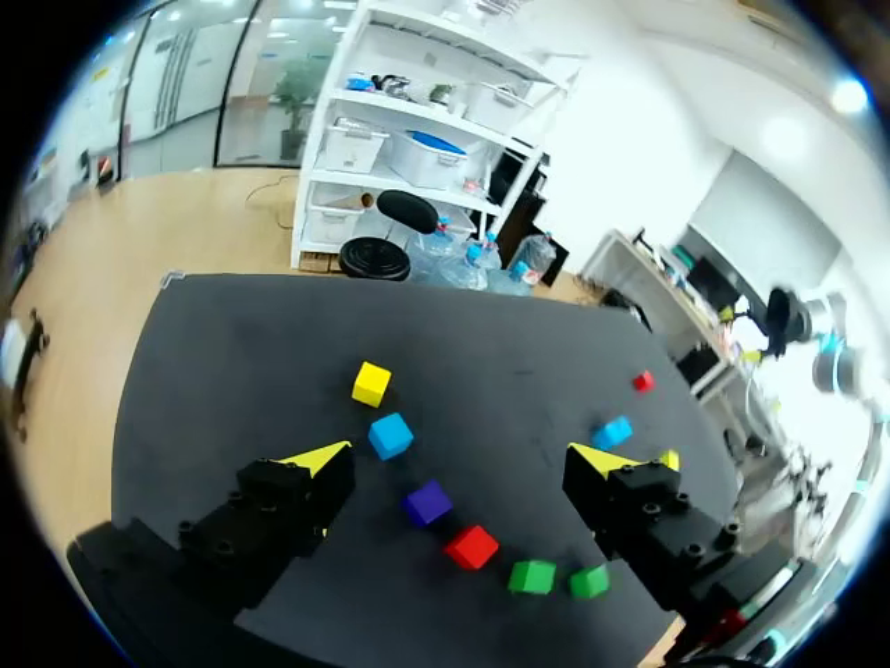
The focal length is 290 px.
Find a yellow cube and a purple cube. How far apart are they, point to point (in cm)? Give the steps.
Yellow cube: at (371, 382), depth ≈ 28.0 cm
Purple cube: at (427, 504), depth ≈ 21.8 cm
Offset across the image ≈ 11.3 cm
Depth offset = 28.0 − 21.8 = 6.2 cm
Straight-line distance = √(offset across the image² + depth offset²) = √(11.3² + 6.2²) = 12.9 cm
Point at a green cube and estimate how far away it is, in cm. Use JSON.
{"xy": [533, 576], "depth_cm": 19.5}
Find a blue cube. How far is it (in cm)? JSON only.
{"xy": [391, 437], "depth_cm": 24.8}
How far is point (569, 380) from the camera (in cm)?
45.8
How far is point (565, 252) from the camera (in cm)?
208.1
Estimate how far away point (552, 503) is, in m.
0.29
